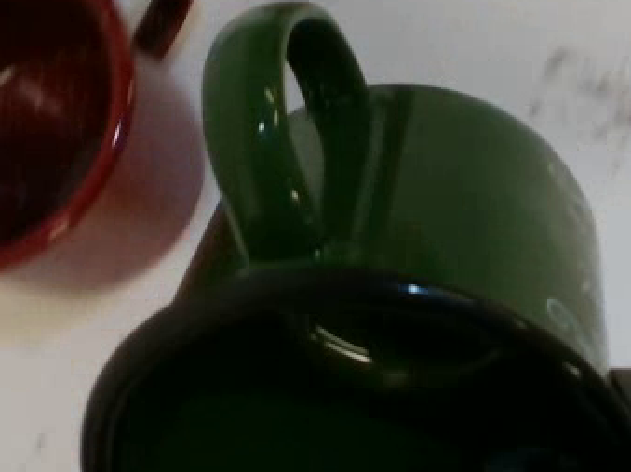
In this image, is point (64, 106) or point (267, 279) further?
point (64, 106)

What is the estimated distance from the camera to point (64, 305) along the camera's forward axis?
369mm

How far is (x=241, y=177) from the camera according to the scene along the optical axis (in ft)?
0.460

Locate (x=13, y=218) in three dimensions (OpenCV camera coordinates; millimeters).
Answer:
(-97, -6, 375)

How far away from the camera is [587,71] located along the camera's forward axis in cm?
35.3

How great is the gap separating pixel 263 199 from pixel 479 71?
0.764 ft

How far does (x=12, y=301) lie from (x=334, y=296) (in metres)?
0.259

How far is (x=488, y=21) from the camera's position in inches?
14.24

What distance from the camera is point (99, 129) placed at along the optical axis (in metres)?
0.374

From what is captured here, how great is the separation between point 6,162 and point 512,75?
0.167 m

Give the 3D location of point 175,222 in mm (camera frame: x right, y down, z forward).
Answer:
(-44, -4, 360)

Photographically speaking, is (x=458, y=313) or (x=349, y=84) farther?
(x=349, y=84)

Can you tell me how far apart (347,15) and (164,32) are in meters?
0.059

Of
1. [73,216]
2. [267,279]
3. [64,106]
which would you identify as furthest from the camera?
[64,106]

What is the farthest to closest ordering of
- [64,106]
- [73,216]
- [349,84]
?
[64,106], [73,216], [349,84]

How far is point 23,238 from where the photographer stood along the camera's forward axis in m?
0.289

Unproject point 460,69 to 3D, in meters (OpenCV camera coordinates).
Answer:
(0.047, -0.054, 0.361)

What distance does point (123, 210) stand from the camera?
0.334 m

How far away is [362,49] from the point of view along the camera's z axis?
14.48 inches

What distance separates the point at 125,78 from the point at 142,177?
4.8 cm

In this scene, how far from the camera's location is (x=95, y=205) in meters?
0.334
